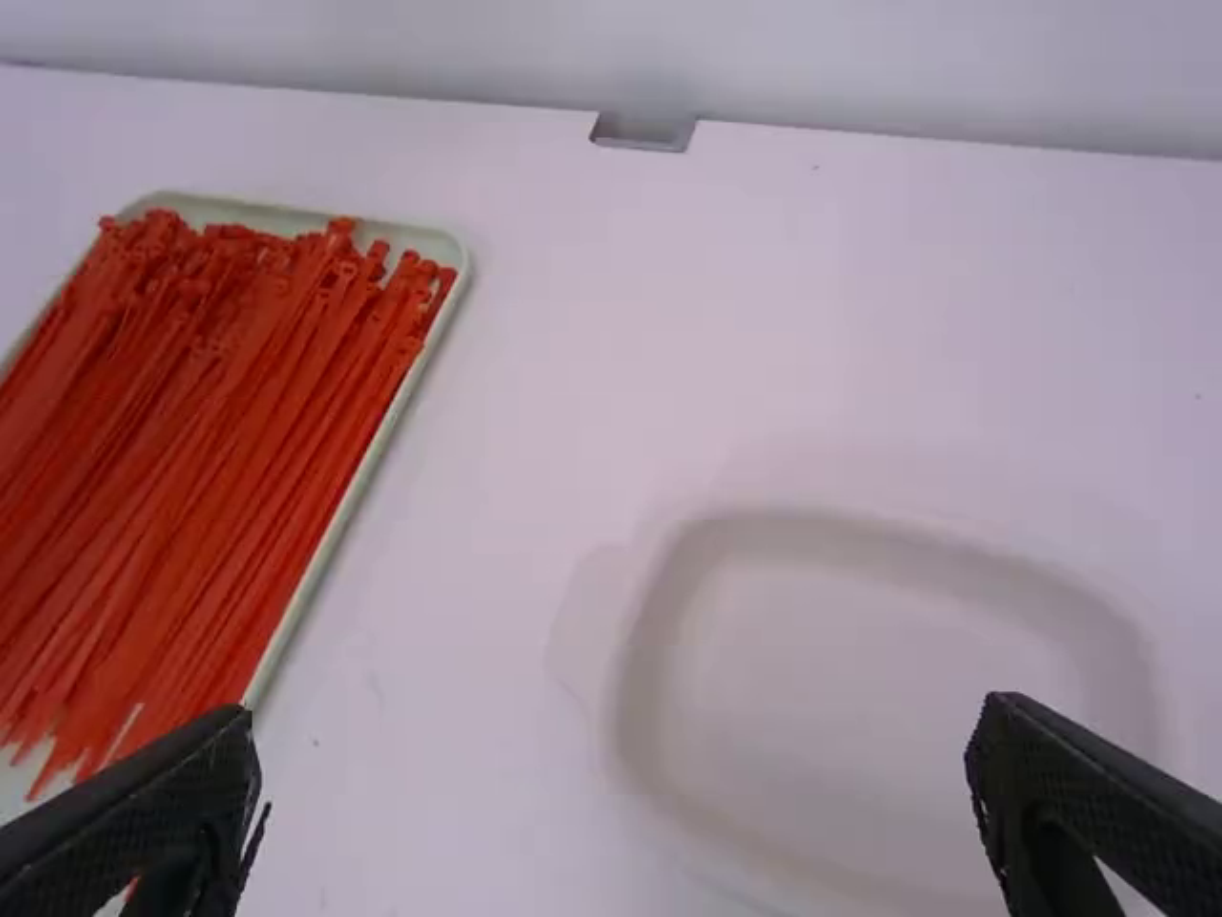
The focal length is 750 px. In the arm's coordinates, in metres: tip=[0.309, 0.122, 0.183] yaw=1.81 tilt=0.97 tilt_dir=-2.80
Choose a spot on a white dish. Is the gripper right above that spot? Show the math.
White dish: at (879, 669)
Spot straight below the gripper: (700, 830)
Gap right in the image ~ 0.074 m
Gap up in the image ~ 0.059 m
Image right, in the arm's axes = (cos(yaw), sin(yaw)) = (cos(1.81), sin(1.81)) = (-0.237, 0.972)
Image up, in the arm's axes = (-sin(yaw), cos(yaw)) = (-0.972, -0.237)
Move = gap right * image right + gap up * image up = 0.074 * (-0.237, 0.972) + 0.059 * (-0.972, -0.237) = (-0.075, 0.058) m
Target = tip + move = (0.309, 0.122) + (-0.075, 0.058) = (0.234, 0.180) m
Length of the move = sqrt((-0.075)**2 + 0.058**2) = 0.095 m
Lined up (within 0.02 m)? 0.095 >= 0.02, so no
